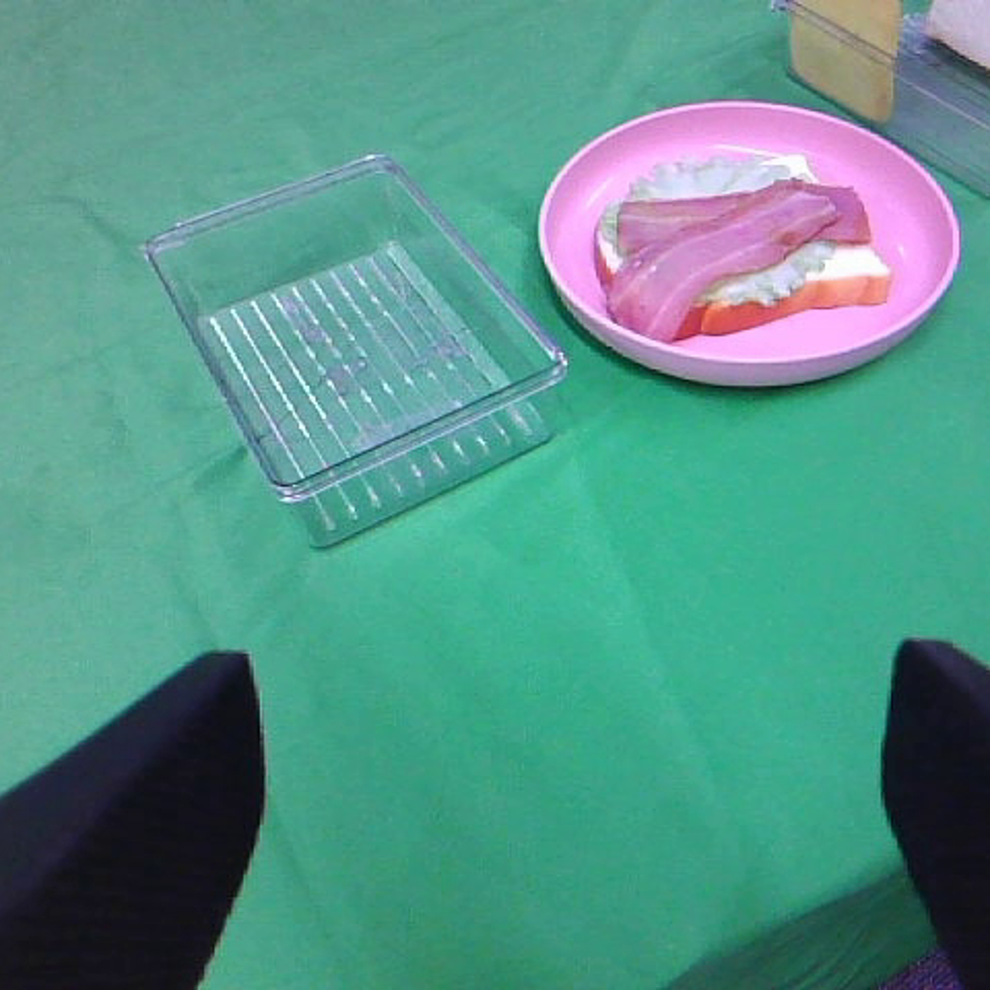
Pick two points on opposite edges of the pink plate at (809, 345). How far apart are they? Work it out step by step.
True span: about 20.7 cm
Edges: (541, 243), (958, 243)
Span in pixels = 958 - 541 = 417 px
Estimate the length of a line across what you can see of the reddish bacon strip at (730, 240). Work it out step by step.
True span: about 11.9 cm
Edges: (618, 321), (801, 189)
Span in pixels = sqrt((801 - 618)^2 + (321 - 189)^2) = 226 px
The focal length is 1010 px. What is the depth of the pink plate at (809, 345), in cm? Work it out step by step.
Depth = focal length * true span / span in pixels = 1010 * 20.7 / 417 = 50.1 cm
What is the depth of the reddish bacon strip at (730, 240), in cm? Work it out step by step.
Depth = focal length * true span / span in pixels = 1010 * 11.9 / 226 = 53.2 cm
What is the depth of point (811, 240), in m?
0.512
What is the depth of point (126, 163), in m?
0.627
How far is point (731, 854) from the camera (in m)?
0.349
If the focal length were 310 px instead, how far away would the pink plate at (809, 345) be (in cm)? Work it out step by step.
Depth = focal length * true span / span in pixels = 310 * 20.7 / 417 = 15.4 cm
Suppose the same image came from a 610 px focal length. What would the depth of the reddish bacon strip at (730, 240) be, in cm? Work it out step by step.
Depth = focal length * true span / span in pixels = 610 * 11.9 / 226 = 32.1 cm
